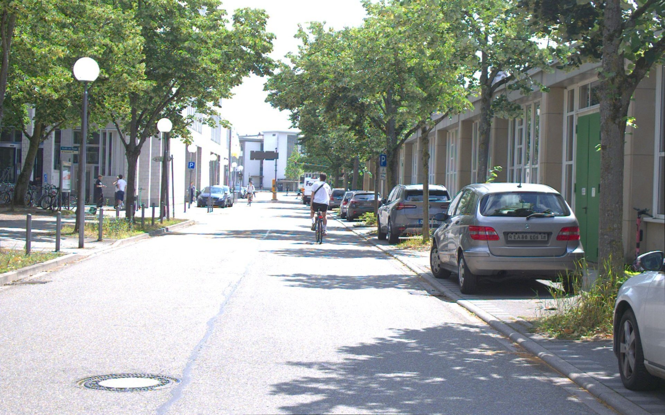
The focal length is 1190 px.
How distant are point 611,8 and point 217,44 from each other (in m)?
24.8

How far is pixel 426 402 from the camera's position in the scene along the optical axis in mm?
8472

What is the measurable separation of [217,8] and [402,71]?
13561 mm

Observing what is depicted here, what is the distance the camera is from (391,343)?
11.5 meters

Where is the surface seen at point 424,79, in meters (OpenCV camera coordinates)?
(2.25, -2.94, 28.33)

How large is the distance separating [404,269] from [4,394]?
14.1 m

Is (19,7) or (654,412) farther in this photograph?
(19,7)

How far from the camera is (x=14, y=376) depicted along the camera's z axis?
9.04 m

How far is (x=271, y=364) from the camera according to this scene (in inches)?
391

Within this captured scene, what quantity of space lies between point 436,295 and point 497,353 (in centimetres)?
588

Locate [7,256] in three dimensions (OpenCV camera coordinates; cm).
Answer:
(-545, 89, 2006)

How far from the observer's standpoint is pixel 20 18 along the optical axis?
21.4 m

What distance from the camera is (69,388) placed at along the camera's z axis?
341 inches

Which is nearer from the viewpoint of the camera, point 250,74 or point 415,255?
point 415,255

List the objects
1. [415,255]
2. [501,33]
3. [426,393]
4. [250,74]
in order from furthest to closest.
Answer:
[250,74], [415,255], [501,33], [426,393]

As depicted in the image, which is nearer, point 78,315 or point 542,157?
point 78,315

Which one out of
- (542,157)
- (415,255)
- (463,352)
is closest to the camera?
(463,352)

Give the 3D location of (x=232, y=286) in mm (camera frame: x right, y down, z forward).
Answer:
(-1415, 1193, 17132)

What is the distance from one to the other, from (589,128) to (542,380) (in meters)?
19.7

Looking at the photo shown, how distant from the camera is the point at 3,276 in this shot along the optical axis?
16504mm

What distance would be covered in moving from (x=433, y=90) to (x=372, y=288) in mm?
11333

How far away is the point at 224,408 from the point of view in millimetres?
7903

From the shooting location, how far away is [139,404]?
801 cm
